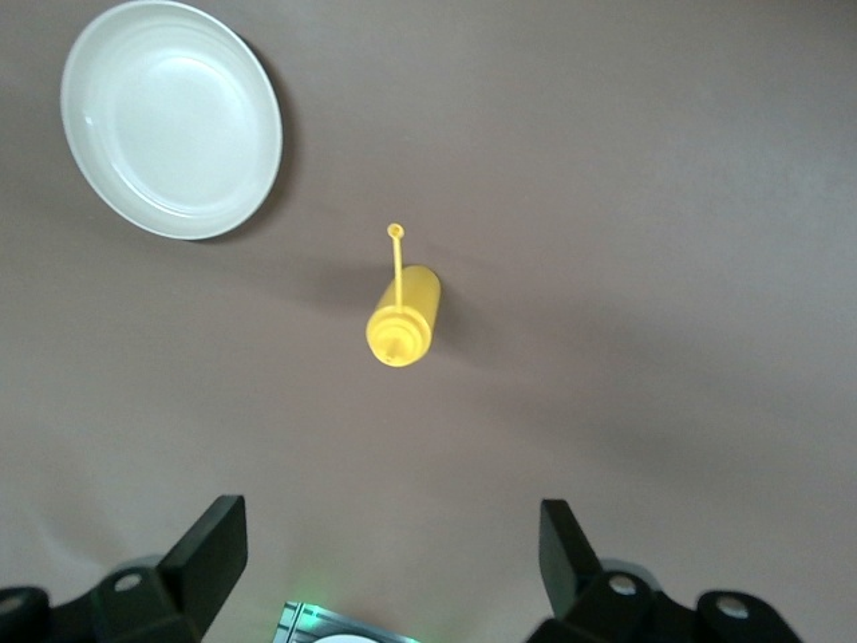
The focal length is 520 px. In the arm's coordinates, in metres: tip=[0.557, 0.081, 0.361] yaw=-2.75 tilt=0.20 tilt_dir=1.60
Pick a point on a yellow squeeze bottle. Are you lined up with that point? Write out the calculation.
Yellow squeeze bottle: at (399, 327)
Spot straight below the gripper: (443, 274)
Error right in the image ≈ -0.026 m
Error up in the image ≈ -0.007 m
Image right, in the arm's axes = (cos(yaw), sin(yaw)) = (cos(-2.75), sin(-2.75)) = (-0.924, -0.382)
Image up, in the arm's axes = (-sin(yaw), cos(yaw)) = (0.382, -0.924)
Move = error right · image right + error up · image up = -0.026 · (-0.924, -0.382) + (-0.007) · (0.382, -0.924) = (0.021, 0.016) m
New position = tip + move = (0.557, 0.081) + (0.021, 0.016) = (0.578, 0.097) m
Length of the move = √(0.021² + 0.016²) = 0.026 m
Lined up (within 0.02 m)? 0.026 ≥ 0.02, so no
